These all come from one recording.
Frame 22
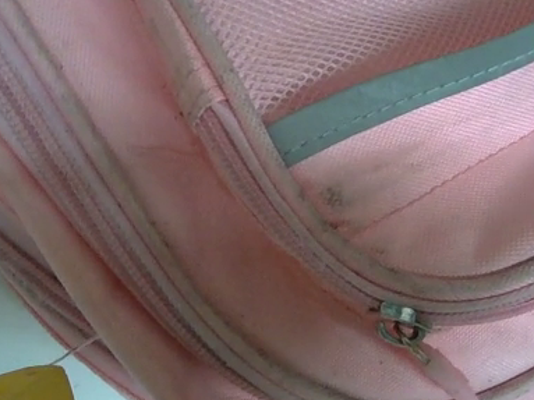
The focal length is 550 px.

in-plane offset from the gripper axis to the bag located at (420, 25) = right by 28 millimetres / up by 49 millimetres
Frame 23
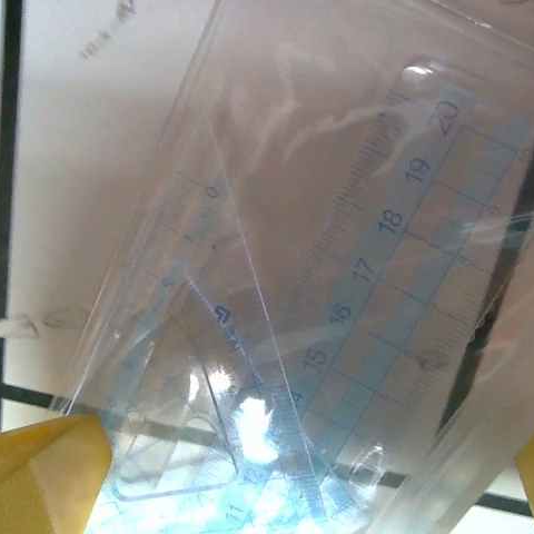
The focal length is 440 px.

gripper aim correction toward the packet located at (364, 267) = right by 11 millimetres / up by 34 millimetres
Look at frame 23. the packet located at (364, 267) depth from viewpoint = 86 millimetres
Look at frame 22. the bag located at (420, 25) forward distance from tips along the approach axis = 77 millimetres
